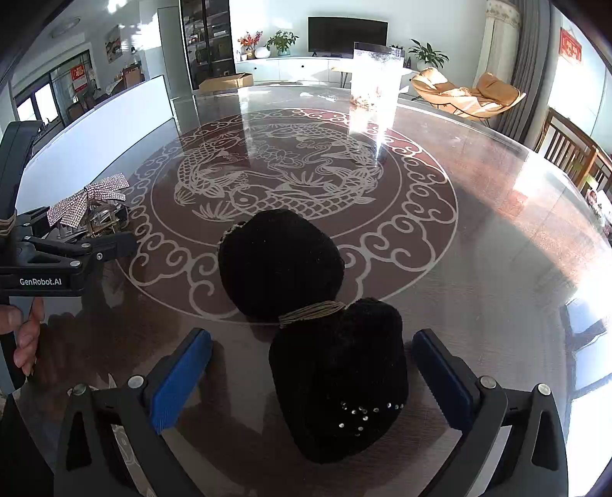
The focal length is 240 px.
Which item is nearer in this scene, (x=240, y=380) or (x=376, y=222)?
(x=240, y=380)

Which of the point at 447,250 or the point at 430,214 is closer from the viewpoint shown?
the point at 447,250

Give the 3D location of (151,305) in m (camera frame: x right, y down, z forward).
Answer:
(-0.098, 0.035, 0.124)

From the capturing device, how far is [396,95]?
32.2 cm

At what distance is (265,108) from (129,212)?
269 mm

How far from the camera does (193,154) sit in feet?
0.799

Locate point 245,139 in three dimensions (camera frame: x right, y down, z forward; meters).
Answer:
(-0.073, -0.133, 0.259)

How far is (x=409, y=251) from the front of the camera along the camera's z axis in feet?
0.483

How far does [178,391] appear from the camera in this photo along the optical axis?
6.8 cm

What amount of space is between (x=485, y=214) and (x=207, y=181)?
26.4cm

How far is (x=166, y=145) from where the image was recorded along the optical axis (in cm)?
27.7

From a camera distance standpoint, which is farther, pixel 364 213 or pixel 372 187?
pixel 372 187

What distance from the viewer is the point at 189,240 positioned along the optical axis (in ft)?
0.514

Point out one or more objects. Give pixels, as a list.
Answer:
- hair clip (314, 325)
- glass table (479, 248)

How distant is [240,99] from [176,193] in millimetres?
322

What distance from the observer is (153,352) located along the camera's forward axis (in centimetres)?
10.5

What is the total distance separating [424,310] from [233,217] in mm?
143

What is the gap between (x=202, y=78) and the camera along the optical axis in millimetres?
2532
